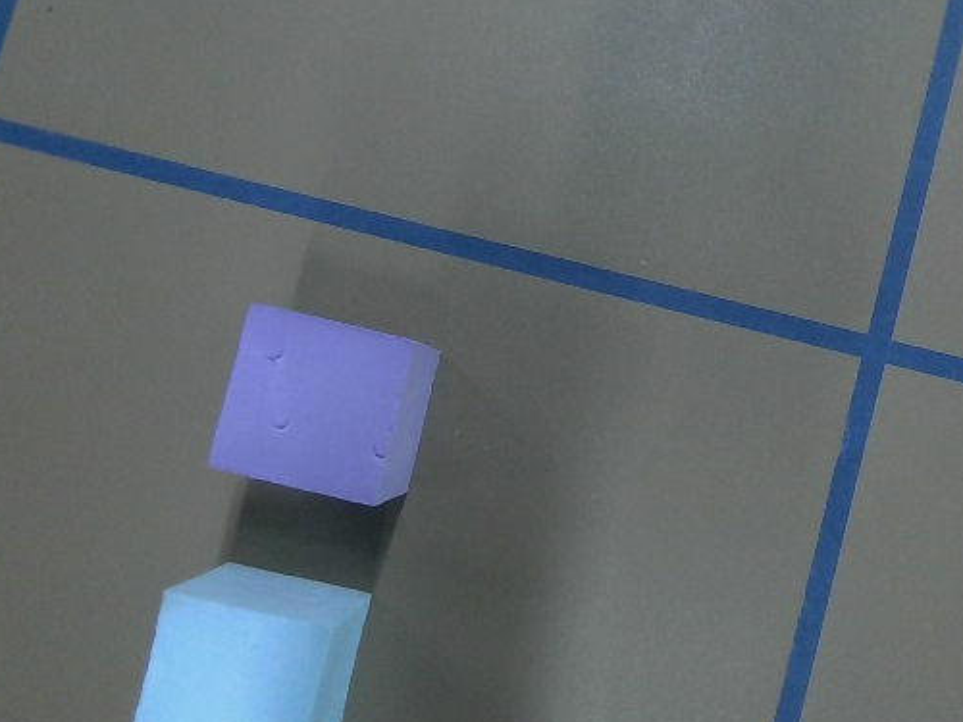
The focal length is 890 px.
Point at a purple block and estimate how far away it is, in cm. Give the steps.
Position in the image: (322, 405)
Endpoints: (304, 490), (344, 323)
Apparent size = sqrt((344 - 304)^2 + (490 - 323)^2) = 172 px
Real size ≈ 6.0 cm
Depth = focal length * real size / apparent size = 890 * 6.0 / 172 = 31.0 cm
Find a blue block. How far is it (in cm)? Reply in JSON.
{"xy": [249, 676], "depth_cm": 30.7}
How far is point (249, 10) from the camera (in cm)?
38.7
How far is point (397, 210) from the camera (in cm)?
37.9
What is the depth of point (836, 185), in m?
0.38
